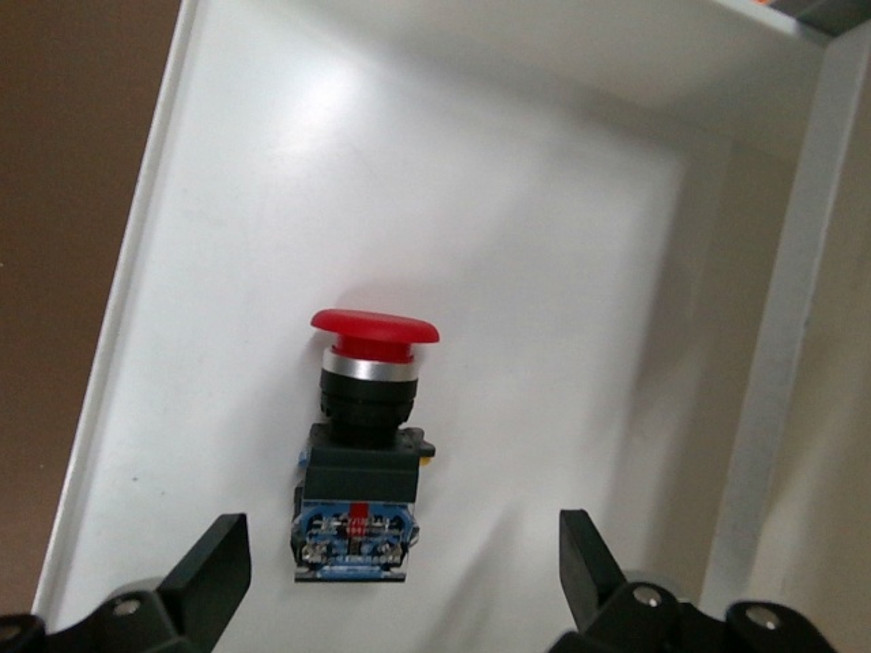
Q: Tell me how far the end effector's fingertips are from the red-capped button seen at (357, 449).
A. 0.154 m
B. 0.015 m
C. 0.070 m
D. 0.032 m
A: D
